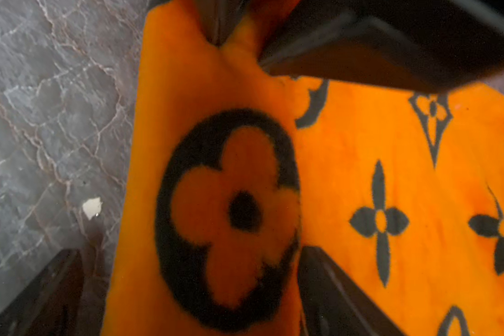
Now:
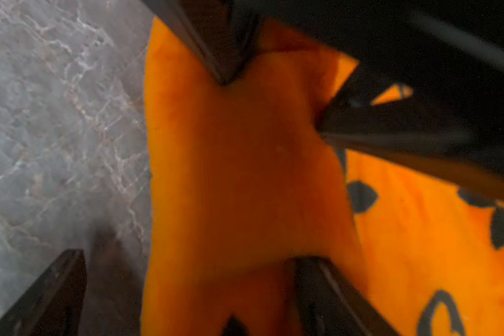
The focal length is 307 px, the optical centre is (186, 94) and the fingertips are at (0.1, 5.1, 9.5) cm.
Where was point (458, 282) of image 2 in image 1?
[468, 300]
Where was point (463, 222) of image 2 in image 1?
[472, 249]
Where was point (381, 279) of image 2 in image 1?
[410, 293]
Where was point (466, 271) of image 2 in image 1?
[474, 292]
